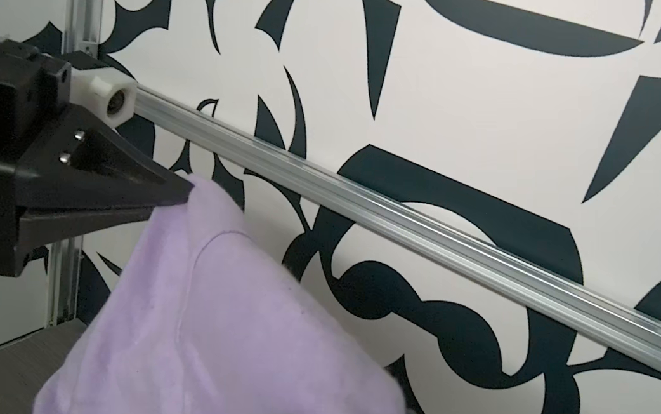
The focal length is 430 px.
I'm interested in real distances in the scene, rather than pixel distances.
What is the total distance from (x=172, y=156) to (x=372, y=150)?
0.324 m

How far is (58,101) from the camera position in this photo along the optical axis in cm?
25.5

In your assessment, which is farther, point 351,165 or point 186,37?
point 186,37

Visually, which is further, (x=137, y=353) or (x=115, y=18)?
(x=115, y=18)

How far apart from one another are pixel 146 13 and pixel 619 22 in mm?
596

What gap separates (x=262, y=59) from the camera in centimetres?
54.1

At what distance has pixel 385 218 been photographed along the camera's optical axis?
46.6 cm

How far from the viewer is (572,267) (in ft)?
1.277

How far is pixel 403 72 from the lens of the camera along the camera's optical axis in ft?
1.459

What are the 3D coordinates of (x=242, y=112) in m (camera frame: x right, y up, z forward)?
(-0.110, 0.116, 0.575)

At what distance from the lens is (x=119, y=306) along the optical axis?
268 millimetres

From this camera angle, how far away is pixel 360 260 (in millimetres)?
524

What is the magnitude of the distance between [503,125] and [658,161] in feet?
0.451

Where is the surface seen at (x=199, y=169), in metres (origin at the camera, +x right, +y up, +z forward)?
(-0.180, 0.051, 0.637)

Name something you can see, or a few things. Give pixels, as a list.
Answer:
- cloth (202, 398)

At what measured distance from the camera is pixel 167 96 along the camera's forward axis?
0.642 meters

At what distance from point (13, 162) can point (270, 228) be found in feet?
1.247

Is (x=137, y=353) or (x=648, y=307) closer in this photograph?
(x=137, y=353)
